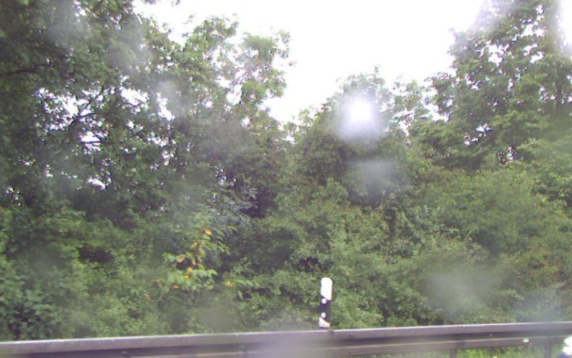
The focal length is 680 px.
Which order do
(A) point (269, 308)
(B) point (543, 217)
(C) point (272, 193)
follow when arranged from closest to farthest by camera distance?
(A) point (269, 308)
(C) point (272, 193)
(B) point (543, 217)

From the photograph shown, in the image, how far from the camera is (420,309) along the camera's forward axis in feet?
37.0

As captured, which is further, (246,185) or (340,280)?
(246,185)

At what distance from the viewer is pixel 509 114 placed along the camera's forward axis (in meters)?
19.3

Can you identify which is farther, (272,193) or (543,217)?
(543,217)

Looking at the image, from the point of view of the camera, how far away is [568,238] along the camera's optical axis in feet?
53.3

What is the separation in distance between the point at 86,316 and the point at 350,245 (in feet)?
14.7

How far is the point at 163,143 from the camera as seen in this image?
13723 mm

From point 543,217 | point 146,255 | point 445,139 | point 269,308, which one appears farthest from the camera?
point 445,139

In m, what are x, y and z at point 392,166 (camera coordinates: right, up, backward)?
(2.00, 0.21, -13.47)

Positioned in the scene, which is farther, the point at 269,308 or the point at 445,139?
the point at 445,139

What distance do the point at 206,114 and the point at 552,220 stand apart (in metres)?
8.23

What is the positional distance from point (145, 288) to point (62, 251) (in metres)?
1.55

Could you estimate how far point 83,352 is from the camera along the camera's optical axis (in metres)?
6.07

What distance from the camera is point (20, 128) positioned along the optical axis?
30.9 ft

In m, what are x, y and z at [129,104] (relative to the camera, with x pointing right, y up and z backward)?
(-2.73, 1.24, -11.79)

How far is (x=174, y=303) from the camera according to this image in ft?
29.9

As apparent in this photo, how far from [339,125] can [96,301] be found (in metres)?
6.15

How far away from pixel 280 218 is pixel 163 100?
2615 millimetres

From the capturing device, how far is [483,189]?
13.3 m

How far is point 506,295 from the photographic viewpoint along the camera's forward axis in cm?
1215

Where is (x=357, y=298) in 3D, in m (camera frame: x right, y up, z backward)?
(1.06, -1.72, -10.18)

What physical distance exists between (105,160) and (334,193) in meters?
3.90
